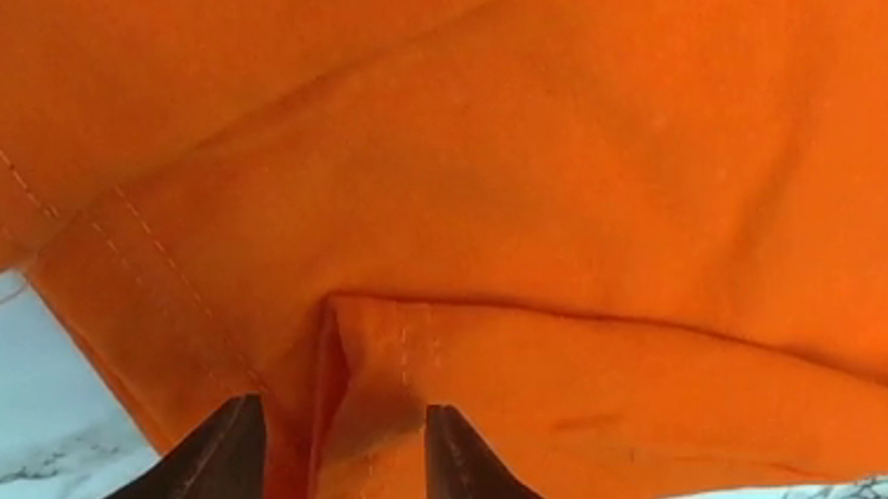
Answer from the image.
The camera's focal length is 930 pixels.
<question>Tell me the gap between the fingertips and the orange fabric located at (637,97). Report lengths in centimeters.</question>
<answer>7.1 cm</answer>
